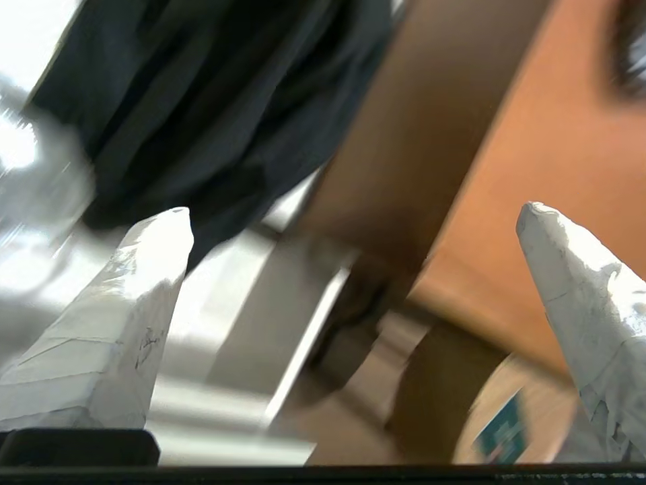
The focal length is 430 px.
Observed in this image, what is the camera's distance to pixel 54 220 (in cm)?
41.3

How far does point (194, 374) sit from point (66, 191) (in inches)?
9.11

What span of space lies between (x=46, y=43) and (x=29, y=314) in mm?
261

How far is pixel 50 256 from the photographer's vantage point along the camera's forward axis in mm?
414

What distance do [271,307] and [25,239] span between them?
28.8 cm

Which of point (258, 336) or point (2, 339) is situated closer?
point (2, 339)

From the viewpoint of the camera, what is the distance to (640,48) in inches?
11.64

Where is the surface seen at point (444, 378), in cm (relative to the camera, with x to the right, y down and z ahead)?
(19.4, 21.7, 69.0)

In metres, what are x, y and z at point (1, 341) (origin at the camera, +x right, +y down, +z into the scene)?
(-0.283, 0.087, 0.374)

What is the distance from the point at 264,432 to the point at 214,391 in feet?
0.24

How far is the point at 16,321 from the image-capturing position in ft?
1.27

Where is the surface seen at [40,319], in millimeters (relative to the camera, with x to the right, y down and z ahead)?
(-265, 72, 400)

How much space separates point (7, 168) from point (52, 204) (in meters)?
0.05

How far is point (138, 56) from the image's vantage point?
0.26 metres

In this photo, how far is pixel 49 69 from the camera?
24.9 cm

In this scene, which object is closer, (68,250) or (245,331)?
(68,250)

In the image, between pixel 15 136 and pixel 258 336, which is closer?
pixel 15 136

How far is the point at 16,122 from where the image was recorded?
1.212 ft

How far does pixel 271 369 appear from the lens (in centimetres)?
52.4

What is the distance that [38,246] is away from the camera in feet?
1.33

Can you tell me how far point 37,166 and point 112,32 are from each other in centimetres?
19.5
